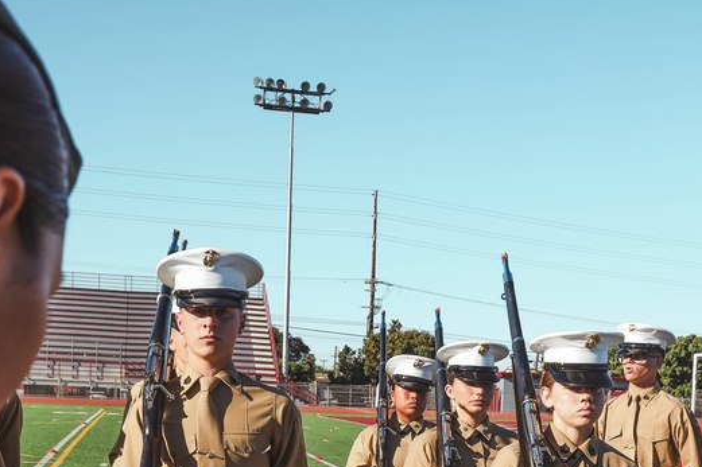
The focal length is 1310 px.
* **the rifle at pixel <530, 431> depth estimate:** 3.59 m
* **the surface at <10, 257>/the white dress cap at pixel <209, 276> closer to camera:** the surface at <10, 257>
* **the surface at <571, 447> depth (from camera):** 3.63 m
